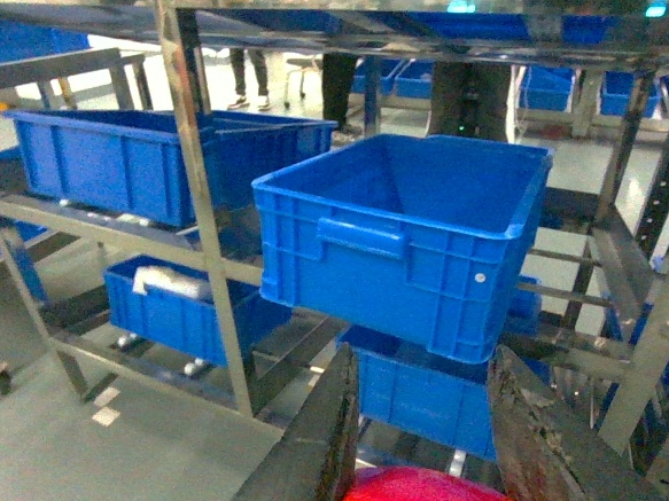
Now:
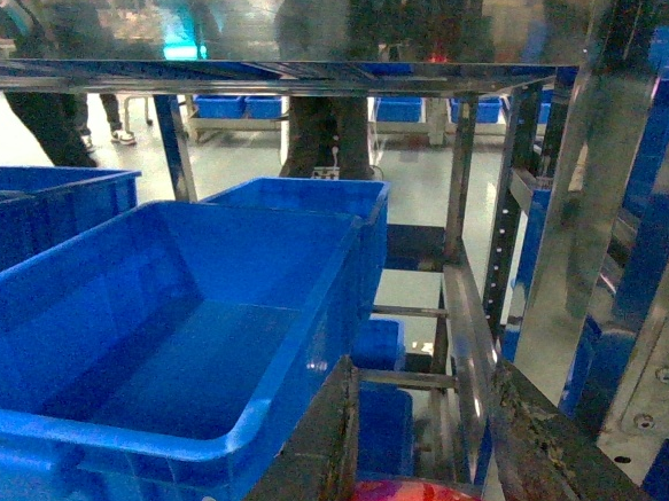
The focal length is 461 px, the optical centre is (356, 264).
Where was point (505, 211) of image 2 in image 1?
[663, 183]
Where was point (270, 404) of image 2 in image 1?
[522, 227]
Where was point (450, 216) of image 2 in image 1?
[606, 182]
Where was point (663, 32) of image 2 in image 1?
out of view
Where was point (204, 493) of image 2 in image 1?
[479, 270]
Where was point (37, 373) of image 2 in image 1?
hidden
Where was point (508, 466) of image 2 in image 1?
on the gripper
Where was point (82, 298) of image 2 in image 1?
[341, 189]
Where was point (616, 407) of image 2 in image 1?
out of view
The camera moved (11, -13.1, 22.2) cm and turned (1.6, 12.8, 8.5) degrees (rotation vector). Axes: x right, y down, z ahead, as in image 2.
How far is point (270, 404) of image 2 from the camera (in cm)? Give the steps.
In image 1: (522, 227)
Lens distortion: small
Corrected for the turn = (522, 227) rotated by (-1.6, -12.8, -8.5) degrees = (407, 226)
Parallax in y = 226 - 404 = -178 px
Pixels from centre = 226 - 264 = -38 px
Depth = (focal length × move down - pixels from centre × move ahead) / parallax = (461 × (-13.1) - (-38) × 22.2) / (-178) = (-6039.1 - (-843.6)) / (-178) = -5195.5 / (-178) = 29.2 cm
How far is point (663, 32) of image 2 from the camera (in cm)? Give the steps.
In image 1: out of view, so can't triangulate
Depth ≈ 19.3 cm
